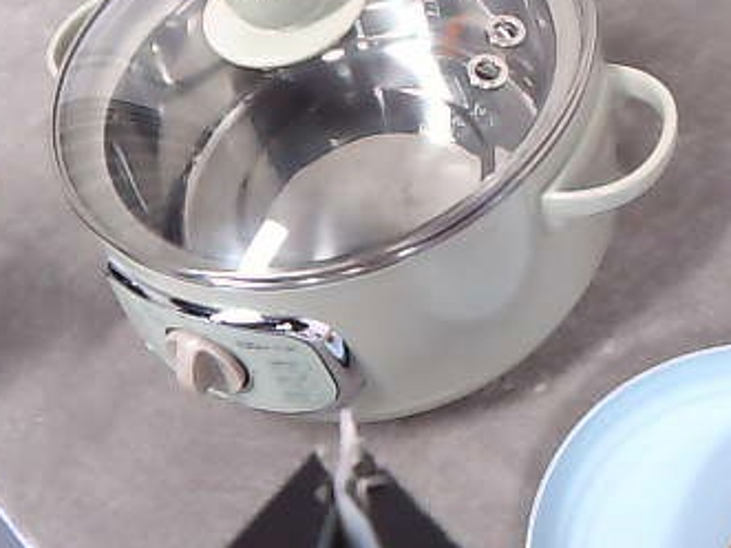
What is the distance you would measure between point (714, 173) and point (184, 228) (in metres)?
0.27

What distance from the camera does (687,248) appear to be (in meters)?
0.49

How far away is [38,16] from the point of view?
0.71 meters

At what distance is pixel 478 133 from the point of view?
51.5 cm

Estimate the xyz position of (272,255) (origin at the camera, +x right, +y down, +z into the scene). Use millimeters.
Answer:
(-47, -10, 506)

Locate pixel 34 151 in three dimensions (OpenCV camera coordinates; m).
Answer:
(-0.213, -0.079, 0.637)

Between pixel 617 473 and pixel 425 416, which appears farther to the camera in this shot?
pixel 425 416

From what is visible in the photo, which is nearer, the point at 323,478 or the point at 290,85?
the point at 323,478

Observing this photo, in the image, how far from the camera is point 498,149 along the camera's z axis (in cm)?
50.1

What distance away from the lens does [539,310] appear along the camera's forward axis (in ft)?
1.40

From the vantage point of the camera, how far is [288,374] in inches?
15.62

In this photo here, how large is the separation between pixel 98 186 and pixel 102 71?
72 millimetres

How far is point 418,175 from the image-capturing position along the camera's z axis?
20.53 inches

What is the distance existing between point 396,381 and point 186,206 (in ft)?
0.50

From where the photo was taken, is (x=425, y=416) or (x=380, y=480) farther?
(x=425, y=416)

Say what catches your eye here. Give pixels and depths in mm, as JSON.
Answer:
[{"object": "plate", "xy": [657, 509], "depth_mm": 417}]

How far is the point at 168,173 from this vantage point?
19.31 inches

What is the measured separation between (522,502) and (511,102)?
18.8cm
